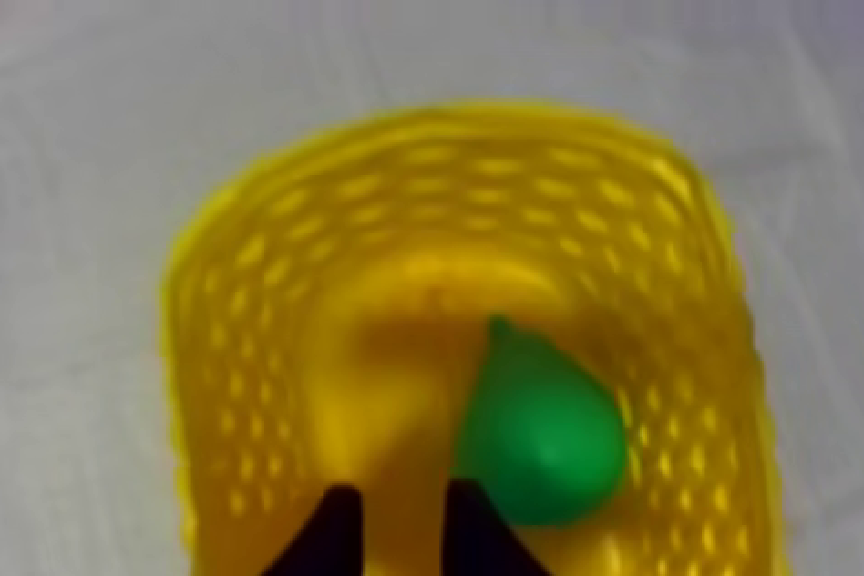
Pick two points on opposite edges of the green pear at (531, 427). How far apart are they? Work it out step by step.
True span ~ 6.3 cm
Opposite edges: (466, 408), (628, 457)
Span in pixels = sqrt((628 - 466)**2 + (457 - 408)**2) = 169 px
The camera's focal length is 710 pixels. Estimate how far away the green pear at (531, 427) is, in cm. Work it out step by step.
Depth = focal length * true span / span in pixels = 710 * 6.3 / 169 = 26.5 cm
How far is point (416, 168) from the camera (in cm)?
23.5
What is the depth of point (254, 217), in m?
0.218
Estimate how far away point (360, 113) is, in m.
0.322
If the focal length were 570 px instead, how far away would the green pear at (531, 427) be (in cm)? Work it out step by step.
Depth = focal length * true span / span in pixels = 570 * 6.3 / 169 = 21.2 cm
